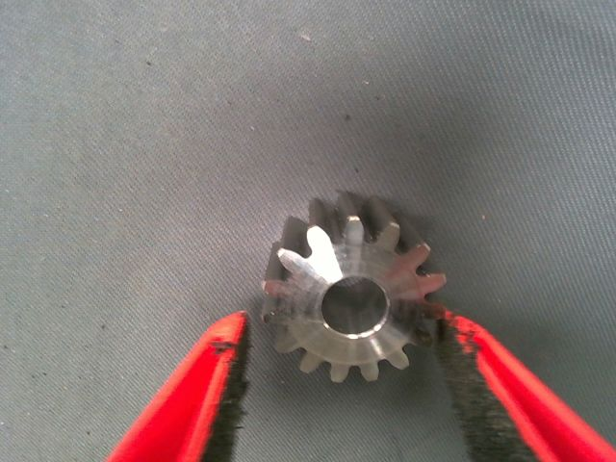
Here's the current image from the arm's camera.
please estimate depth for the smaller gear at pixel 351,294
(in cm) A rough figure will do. 9
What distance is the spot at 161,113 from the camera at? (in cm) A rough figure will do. 9
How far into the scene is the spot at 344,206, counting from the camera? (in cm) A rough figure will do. 9
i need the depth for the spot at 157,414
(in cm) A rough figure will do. 6
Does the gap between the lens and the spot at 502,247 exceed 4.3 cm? yes
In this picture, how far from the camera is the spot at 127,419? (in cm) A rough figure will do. 12
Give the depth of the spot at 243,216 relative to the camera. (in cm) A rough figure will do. 10
